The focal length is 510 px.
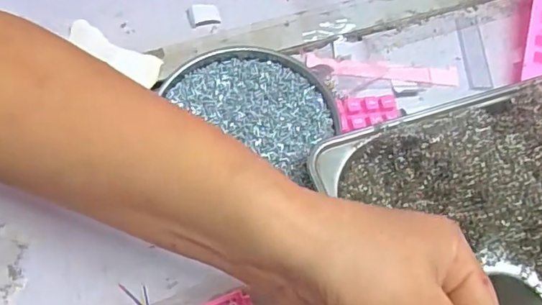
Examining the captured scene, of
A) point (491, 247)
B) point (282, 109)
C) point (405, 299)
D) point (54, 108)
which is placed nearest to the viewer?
point (405, 299)

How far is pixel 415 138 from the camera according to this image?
34.8 cm

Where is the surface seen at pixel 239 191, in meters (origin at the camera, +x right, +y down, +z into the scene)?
(-0.013, 0.016, 0.216)

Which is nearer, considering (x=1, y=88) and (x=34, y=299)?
(x=1, y=88)

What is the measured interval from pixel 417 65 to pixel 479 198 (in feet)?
0.50

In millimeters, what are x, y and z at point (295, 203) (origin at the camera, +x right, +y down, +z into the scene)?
(10, 22, 218)

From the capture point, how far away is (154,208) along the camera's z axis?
0.23 meters

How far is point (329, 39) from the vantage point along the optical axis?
433mm

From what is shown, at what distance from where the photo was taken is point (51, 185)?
0.822ft

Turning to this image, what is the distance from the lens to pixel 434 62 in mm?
434

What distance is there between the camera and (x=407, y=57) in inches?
17.11

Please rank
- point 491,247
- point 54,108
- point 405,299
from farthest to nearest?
point 491,247 → point 54,108 → point 405,299

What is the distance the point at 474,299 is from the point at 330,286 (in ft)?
0.23

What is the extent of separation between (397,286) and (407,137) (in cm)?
16.7

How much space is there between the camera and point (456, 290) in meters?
0.23

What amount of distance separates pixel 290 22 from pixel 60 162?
25.5 centimetres

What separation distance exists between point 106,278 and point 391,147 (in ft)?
0.69

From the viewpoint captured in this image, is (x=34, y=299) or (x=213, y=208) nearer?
(x=213, y=208)

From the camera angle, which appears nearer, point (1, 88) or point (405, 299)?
point (405, 299)

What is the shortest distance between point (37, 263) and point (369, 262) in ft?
0.79

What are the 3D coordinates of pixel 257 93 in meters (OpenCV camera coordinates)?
(-0.010, -0.046, 0.395)

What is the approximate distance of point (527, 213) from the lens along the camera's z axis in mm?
310

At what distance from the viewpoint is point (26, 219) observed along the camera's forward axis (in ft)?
1.16
